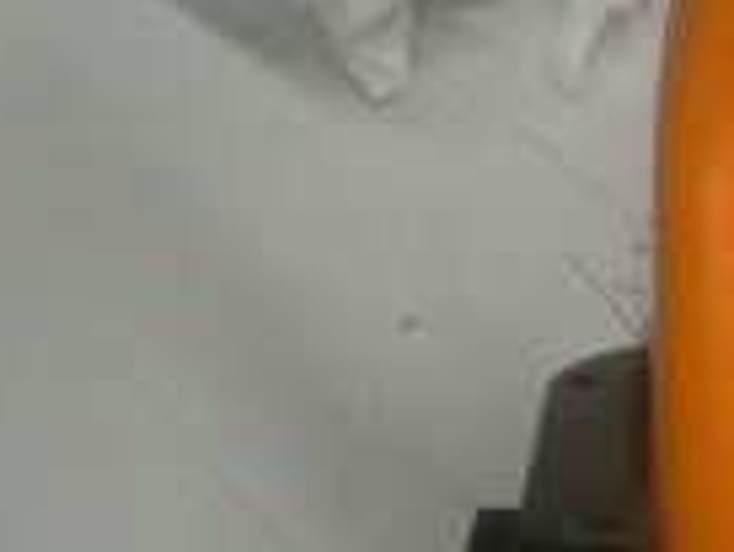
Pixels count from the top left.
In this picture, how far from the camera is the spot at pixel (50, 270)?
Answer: Roughly 26cm.
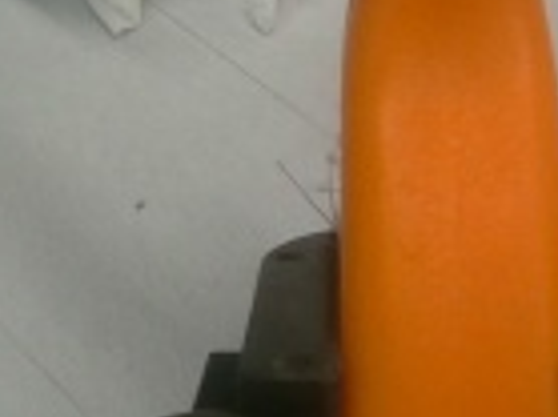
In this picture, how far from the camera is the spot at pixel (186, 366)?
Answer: Roughly 20cm.
